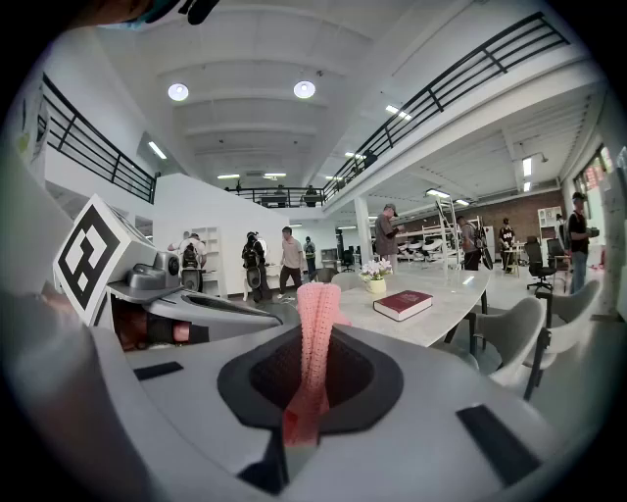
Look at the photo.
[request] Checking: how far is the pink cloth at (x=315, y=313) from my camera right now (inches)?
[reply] About 3.5 inches
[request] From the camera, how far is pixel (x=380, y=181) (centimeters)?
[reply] About 300.2 centimeters
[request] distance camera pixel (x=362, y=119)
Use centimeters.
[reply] About 316.4 centimeters
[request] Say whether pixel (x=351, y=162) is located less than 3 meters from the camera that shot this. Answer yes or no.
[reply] No
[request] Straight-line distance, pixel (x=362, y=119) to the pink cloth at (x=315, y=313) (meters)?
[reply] About 4.921 meters
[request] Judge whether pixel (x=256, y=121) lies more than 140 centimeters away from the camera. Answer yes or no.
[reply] Yes
